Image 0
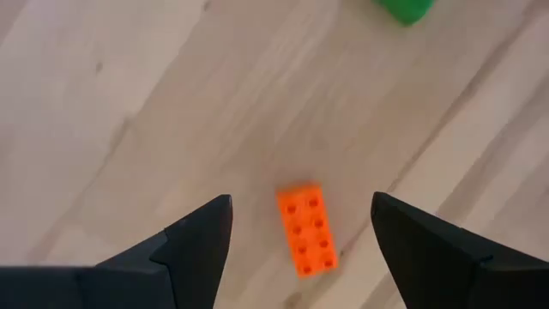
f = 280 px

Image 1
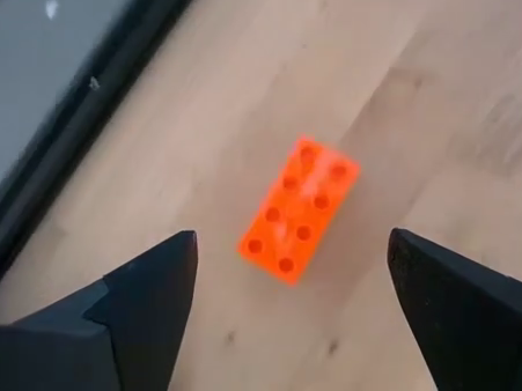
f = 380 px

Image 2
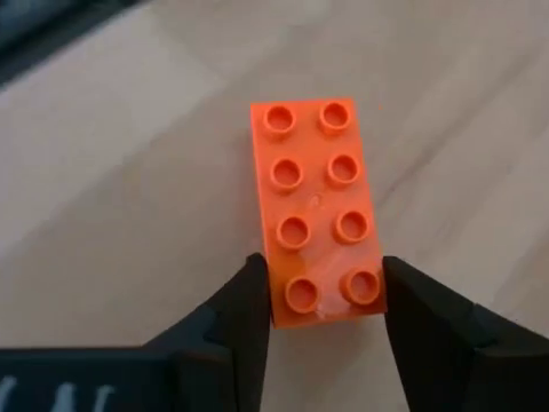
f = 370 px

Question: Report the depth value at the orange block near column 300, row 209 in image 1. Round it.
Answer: The camera is 0.17 metres from the orange block near column 300, row 209 in image 1.

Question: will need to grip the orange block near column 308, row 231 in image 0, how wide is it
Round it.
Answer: Somewhere near 0.03 metres.

